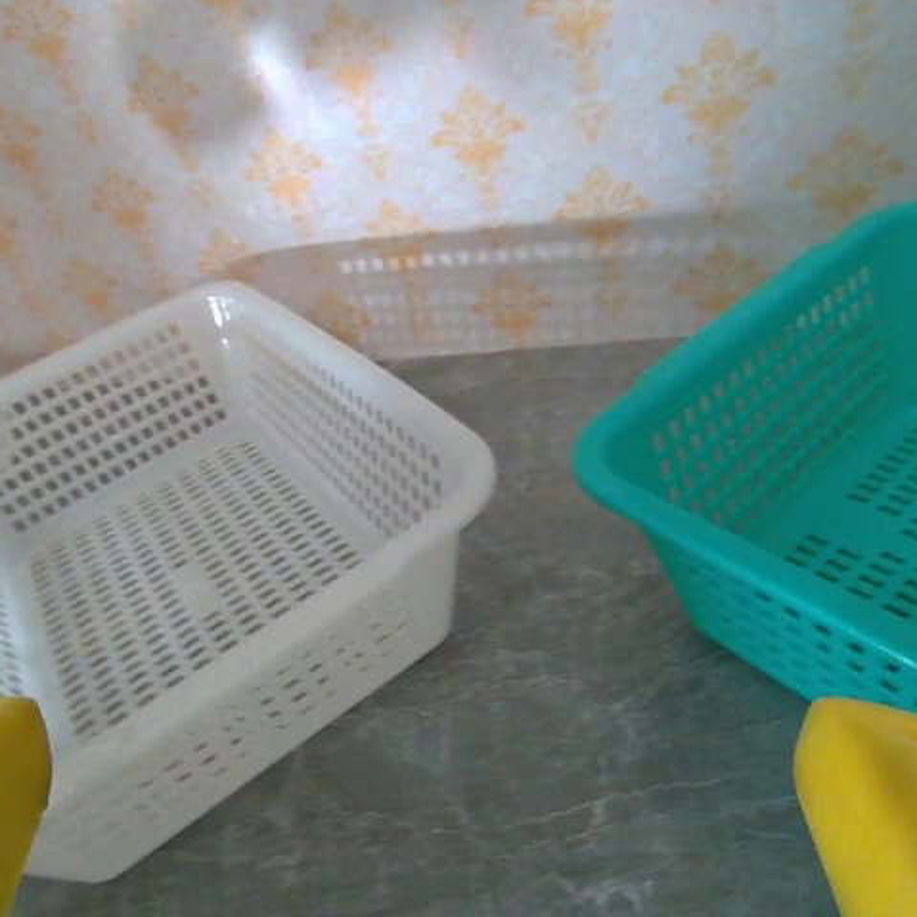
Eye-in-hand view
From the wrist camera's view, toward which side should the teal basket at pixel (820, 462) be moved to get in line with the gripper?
left
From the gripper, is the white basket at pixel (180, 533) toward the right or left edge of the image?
left
